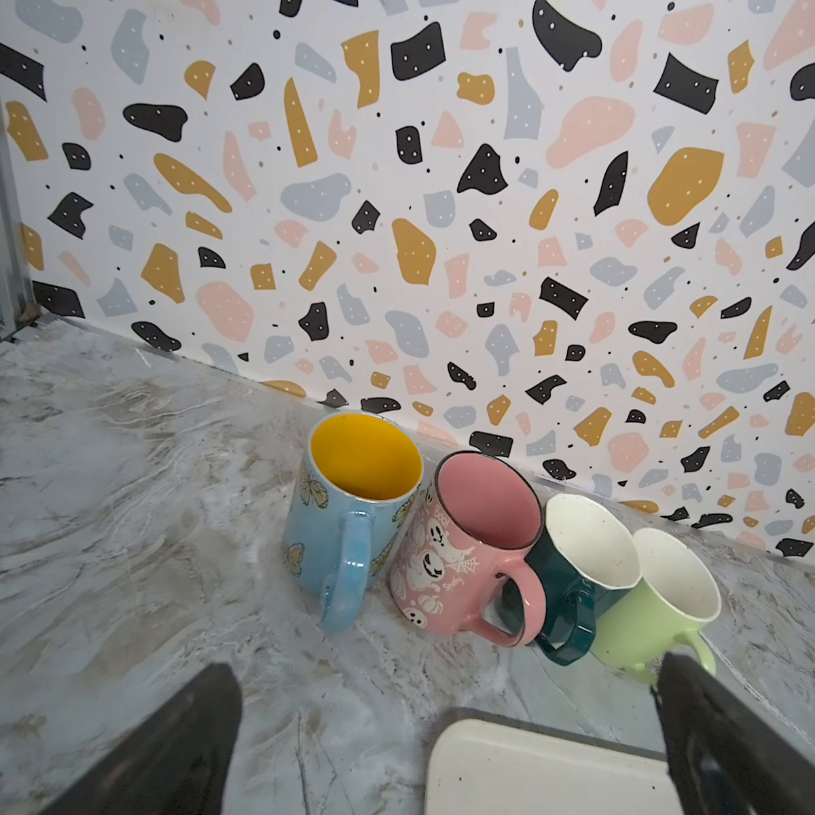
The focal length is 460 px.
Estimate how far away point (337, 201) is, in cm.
42.3
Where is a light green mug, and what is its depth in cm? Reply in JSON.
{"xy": [655, 604], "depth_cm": 35.4}
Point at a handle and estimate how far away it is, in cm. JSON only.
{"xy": [343, 587], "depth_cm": 27.6}
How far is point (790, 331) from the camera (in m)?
0.50
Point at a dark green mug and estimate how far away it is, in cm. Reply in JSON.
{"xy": [596, 547], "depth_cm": 38.5}
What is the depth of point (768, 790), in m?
0.06
